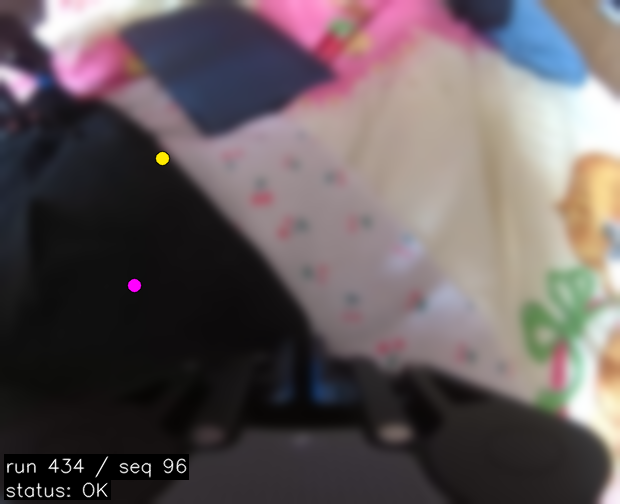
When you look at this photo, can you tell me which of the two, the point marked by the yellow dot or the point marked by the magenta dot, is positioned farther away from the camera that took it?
The point marked by the yellow dot.
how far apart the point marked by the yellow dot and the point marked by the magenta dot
3.3 in.
